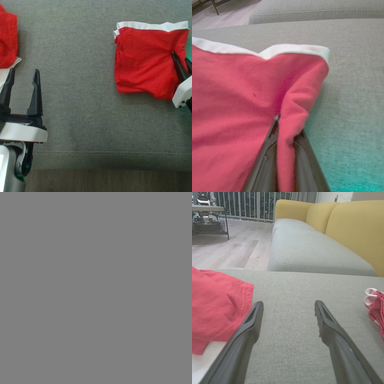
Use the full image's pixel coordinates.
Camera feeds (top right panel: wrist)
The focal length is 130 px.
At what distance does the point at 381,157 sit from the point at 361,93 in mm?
57

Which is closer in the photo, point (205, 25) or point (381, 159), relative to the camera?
point (381, 159)

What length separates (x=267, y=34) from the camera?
254 mm

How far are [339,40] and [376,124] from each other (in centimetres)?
13.6

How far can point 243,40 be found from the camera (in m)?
0.251

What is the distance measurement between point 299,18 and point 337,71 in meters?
0.329

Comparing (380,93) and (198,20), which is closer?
(380,93)

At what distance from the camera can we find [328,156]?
0.315ft

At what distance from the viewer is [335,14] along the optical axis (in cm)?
36.9

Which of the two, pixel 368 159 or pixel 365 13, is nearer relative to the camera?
pixel 368 159

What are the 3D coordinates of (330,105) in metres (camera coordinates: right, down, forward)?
(0.039, 0.009, 0.122)

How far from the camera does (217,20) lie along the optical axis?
1504mm

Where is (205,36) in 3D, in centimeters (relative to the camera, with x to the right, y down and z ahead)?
(-18.9, -13.5, 29.2)

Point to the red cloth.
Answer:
(206, 101)

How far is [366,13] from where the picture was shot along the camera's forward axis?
0.354 m

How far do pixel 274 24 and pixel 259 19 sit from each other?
211 millimetres

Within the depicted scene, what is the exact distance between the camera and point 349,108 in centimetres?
11.8

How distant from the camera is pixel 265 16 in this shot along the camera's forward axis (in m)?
0.446
